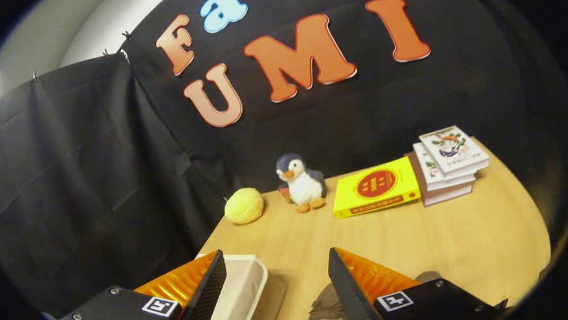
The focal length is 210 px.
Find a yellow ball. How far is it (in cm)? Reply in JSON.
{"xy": [244, 205], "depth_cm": 81.2}
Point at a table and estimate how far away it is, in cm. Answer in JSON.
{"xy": [435, 241], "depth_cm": 36.6}
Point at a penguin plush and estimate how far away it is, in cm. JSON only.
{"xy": [301, 182], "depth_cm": 74.9}
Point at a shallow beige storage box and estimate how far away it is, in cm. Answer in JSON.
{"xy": [240, 299], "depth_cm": 32.0}
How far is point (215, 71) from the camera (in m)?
0.86
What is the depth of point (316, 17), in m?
0.57
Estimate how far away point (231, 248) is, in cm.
75.7
